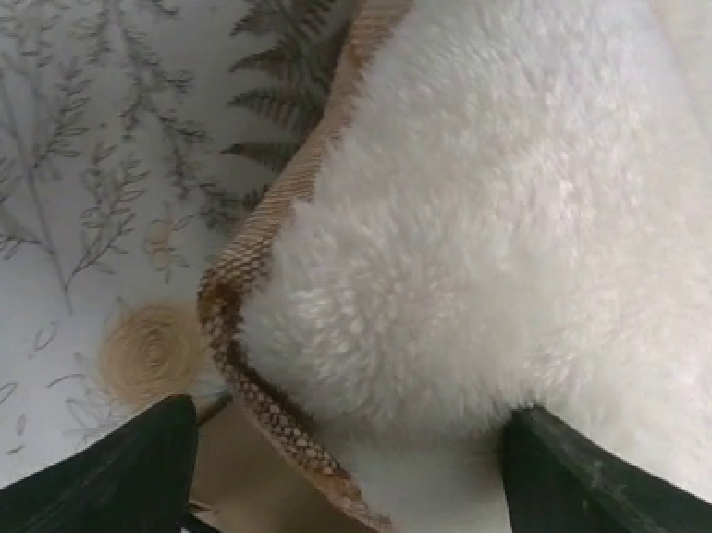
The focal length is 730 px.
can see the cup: false
the cushion at column 557, row 217 horizontal offset from tool tip: 0.041 metres right
